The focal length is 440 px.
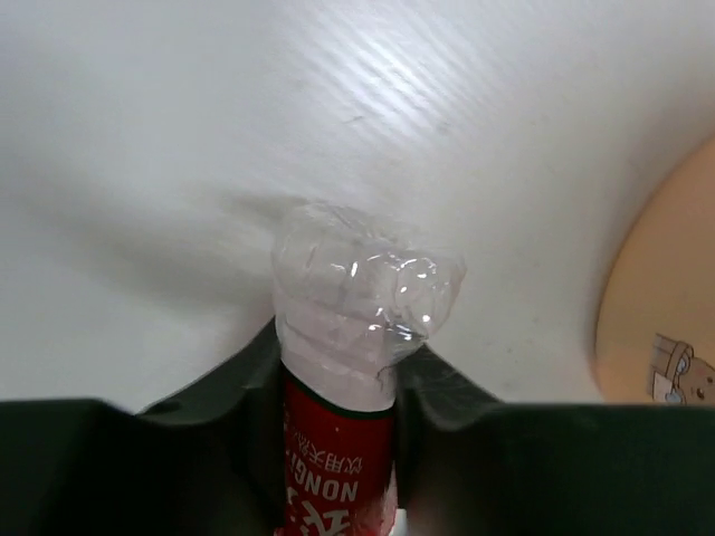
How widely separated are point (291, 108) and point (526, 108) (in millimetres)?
91

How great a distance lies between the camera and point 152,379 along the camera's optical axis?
0.510ft

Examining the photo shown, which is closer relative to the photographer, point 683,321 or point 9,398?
point 9,398

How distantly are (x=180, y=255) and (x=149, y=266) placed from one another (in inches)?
0.41

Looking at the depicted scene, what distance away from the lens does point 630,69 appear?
175 mm

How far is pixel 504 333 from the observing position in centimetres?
20.2

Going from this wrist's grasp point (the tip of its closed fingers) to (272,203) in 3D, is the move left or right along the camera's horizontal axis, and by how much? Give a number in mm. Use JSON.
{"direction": "left", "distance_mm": 24}

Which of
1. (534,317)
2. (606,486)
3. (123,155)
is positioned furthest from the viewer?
(534,317)

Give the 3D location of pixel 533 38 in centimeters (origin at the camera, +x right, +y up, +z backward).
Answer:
(6.3, 8.6, -15.8)

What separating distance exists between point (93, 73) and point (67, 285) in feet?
0.210

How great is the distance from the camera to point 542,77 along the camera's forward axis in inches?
6.46

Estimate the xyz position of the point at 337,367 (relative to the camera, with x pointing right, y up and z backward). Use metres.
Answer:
(-0.006, -0.023, -0.108)

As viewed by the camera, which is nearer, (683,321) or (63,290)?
(63,290)

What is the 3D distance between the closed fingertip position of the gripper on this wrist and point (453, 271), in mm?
54

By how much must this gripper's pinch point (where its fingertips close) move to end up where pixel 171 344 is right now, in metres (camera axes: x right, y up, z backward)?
(-0.061, -0.009, -0.004)

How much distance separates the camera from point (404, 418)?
0.097m

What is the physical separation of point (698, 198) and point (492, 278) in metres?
0.086

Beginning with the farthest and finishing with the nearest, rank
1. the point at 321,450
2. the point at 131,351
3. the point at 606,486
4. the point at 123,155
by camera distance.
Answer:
the point at 131,351 > the point at 123,155 > the point at 321,450 > the point at 606,486

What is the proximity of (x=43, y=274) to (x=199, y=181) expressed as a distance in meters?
0.055

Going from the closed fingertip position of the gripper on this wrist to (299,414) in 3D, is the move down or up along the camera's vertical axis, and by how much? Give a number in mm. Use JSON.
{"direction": "down", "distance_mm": 19}

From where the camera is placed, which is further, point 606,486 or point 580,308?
point 580,308

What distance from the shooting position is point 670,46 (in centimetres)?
17.8

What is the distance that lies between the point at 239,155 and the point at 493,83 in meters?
0.095

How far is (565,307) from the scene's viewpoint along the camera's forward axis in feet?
0.688

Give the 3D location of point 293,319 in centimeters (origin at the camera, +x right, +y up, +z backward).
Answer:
(-1.8, -1.2, -11.4)

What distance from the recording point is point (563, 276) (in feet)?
0.664

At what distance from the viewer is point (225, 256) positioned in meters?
0.149
